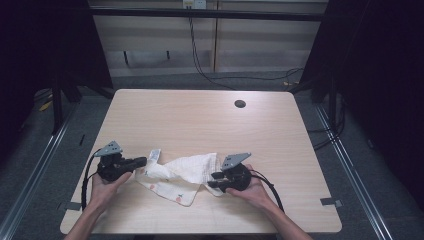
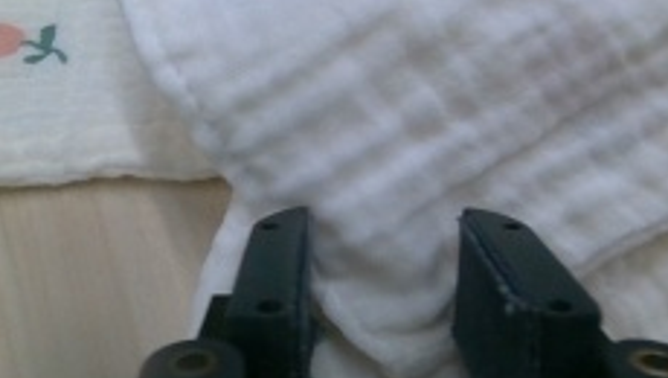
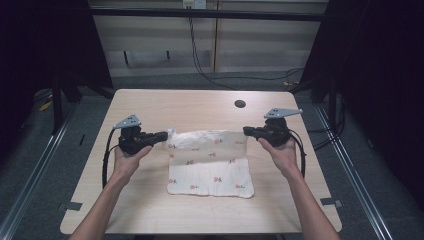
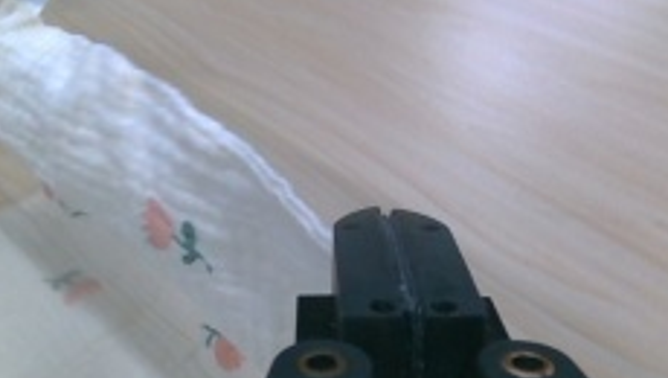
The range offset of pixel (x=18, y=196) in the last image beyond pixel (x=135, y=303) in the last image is 5.9 cm.
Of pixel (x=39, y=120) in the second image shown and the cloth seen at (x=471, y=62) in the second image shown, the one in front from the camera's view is the cloth seen at (x=471, y=62) in the second image shown.
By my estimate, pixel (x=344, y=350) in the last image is 7.2 cm from the camera.
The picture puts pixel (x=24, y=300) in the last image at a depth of 28.1 cm.
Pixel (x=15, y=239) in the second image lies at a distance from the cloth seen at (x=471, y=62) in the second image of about 9.8 cm.
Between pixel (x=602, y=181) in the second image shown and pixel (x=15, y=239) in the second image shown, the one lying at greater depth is pixel (x=15, y=239) in the second image shown.
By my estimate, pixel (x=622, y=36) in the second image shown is 9.9 cm from the camera.
